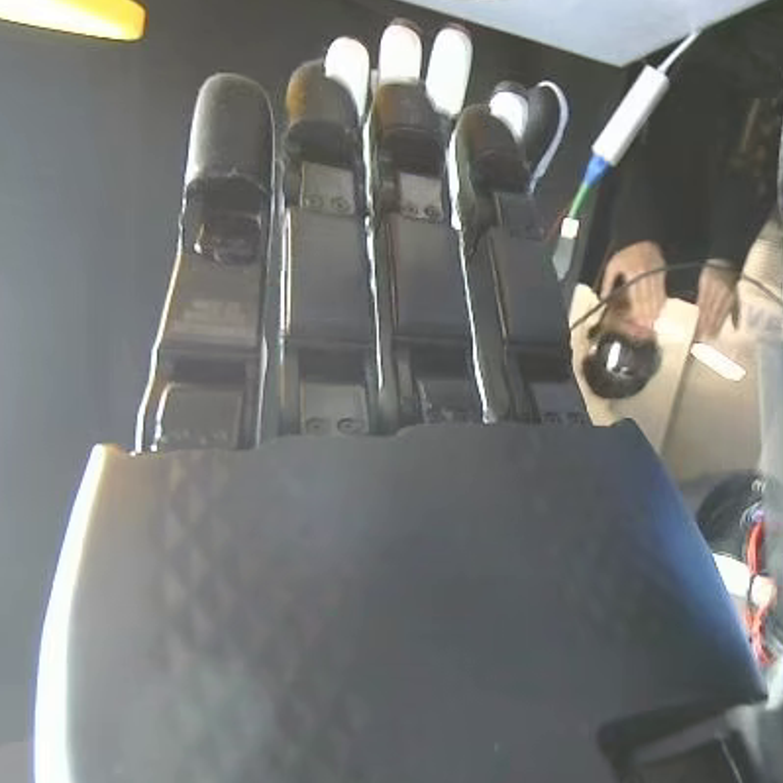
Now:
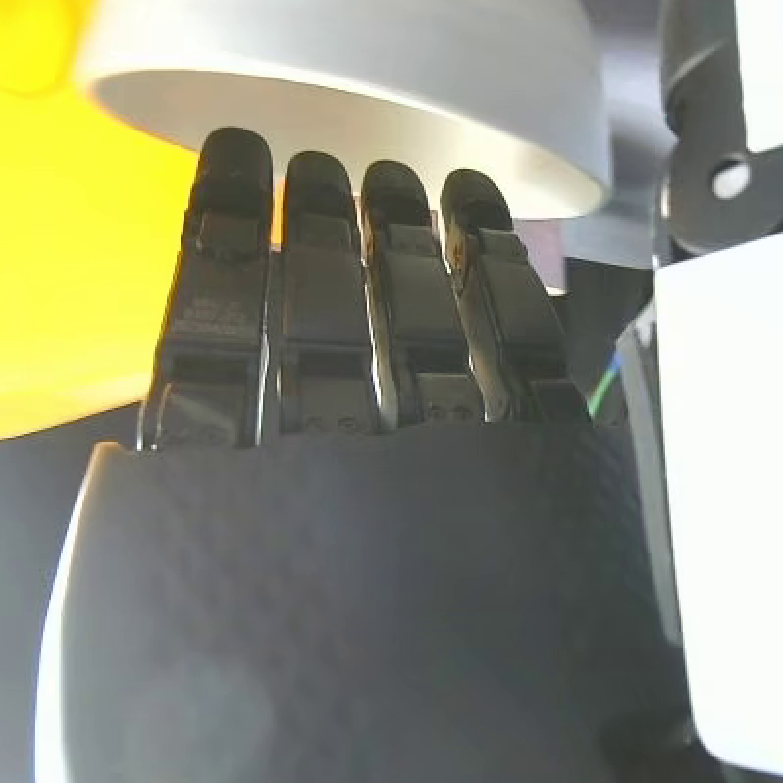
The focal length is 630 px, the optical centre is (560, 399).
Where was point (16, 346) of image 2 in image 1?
out of view
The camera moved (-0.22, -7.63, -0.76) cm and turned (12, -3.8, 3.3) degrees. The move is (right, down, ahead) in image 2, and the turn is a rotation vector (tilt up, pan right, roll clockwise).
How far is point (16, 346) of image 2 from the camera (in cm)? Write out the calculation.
In image 1: out of view, so can't triangulate
Estimated depth ≈ 15.4 cm
